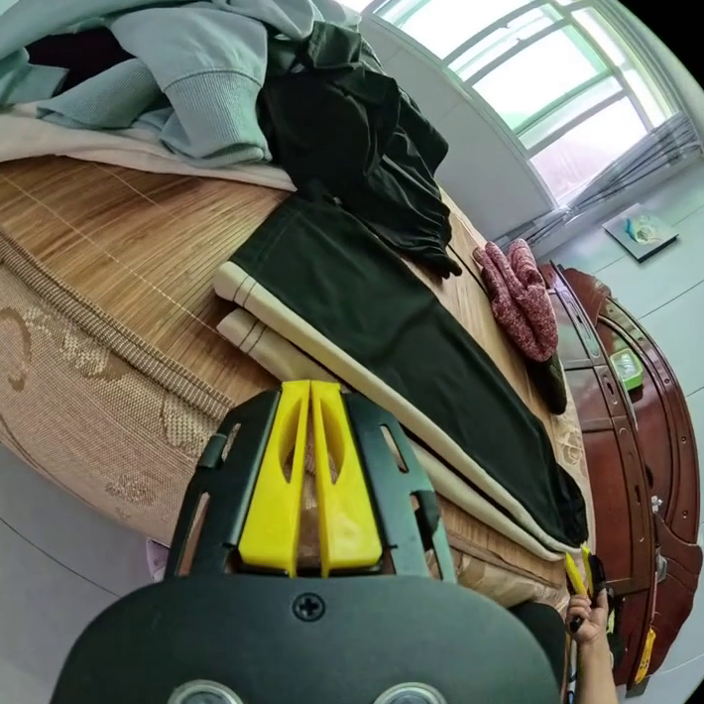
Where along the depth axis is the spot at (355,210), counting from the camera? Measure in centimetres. 43.6 cm
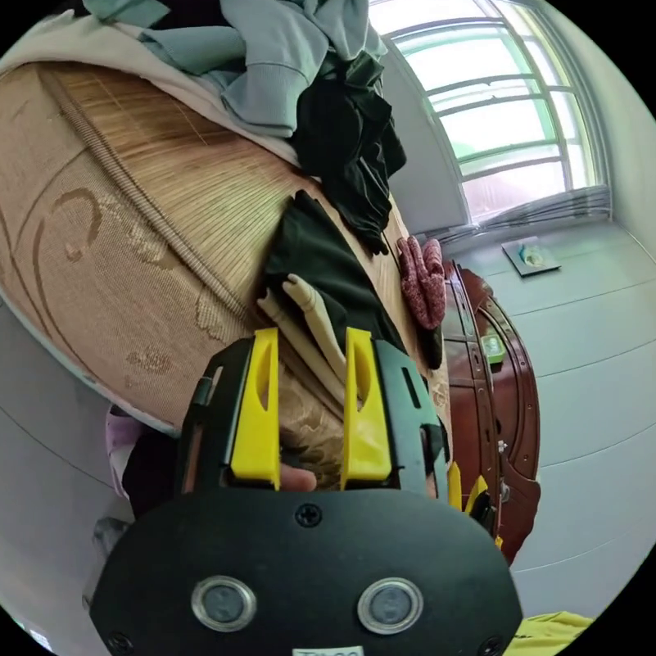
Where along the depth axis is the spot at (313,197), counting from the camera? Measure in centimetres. 40.0 cm
